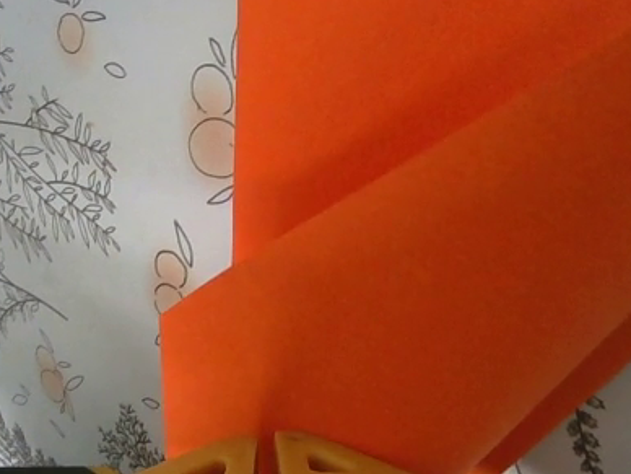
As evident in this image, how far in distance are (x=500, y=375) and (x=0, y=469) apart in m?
0.112

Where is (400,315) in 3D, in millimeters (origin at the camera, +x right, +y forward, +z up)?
(10, 77, -9)

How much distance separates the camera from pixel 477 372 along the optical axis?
0.076m

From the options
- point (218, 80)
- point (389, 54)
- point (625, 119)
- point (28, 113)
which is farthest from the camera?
point (28, 113)

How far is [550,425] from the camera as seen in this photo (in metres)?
0.090

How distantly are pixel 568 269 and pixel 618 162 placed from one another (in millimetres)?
12

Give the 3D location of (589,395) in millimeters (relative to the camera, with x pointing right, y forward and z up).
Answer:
(36, 86, -21)

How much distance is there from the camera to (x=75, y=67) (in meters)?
0.128

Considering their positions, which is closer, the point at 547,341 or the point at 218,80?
the point at 547,341

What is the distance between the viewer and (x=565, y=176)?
0.064 meters

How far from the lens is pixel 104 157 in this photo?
0.131 meters

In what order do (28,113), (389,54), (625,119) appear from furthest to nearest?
(28,113)
(389,54)
(625,119)

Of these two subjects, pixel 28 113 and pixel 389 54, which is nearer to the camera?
pixel 389 54

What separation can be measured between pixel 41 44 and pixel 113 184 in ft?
0.113

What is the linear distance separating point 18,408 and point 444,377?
153 mm

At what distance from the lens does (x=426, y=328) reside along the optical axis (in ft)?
0.249

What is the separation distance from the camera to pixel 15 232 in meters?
0.159

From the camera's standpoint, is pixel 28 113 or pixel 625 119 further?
pixel 28 113

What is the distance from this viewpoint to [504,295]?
7.1 cm

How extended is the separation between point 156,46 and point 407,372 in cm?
7.3

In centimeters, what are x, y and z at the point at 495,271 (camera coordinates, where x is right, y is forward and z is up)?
(1.9, 7.1, -0.4)

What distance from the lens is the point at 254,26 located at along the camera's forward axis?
9.3 cm
